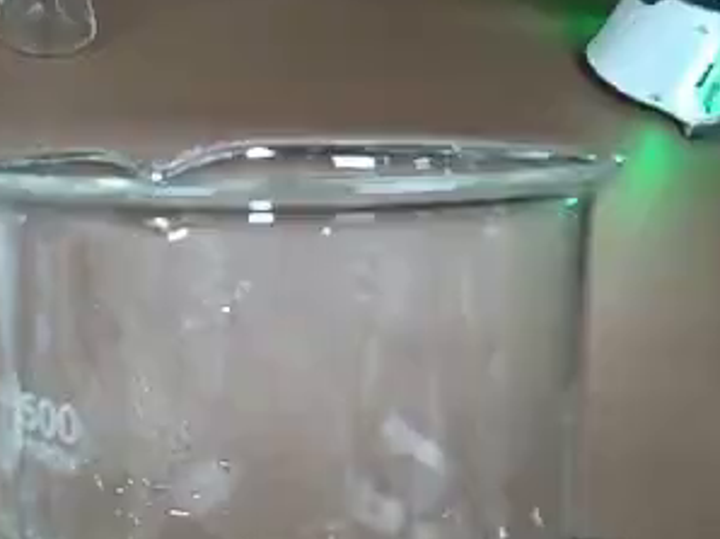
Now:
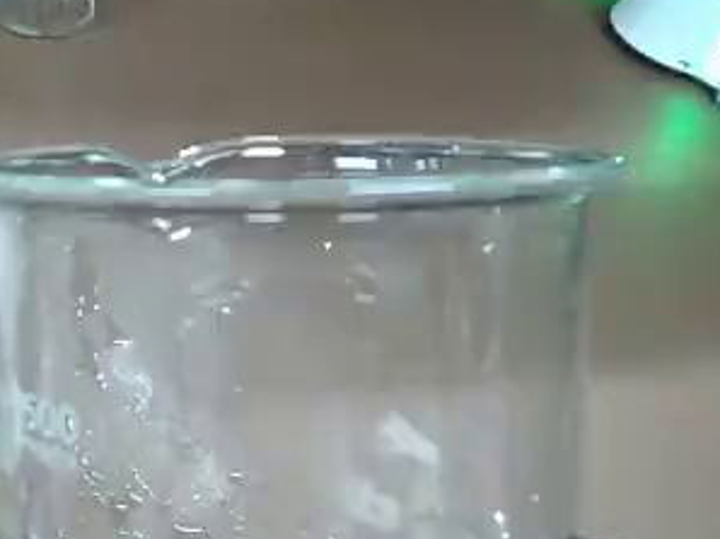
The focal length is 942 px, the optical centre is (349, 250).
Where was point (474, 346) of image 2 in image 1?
moved
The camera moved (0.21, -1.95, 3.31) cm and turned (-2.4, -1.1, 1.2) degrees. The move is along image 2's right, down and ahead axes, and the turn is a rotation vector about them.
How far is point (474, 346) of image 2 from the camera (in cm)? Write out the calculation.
Match in image 1: it moved, so can't triangulate
Estimated depth ≈ 18.2 cm
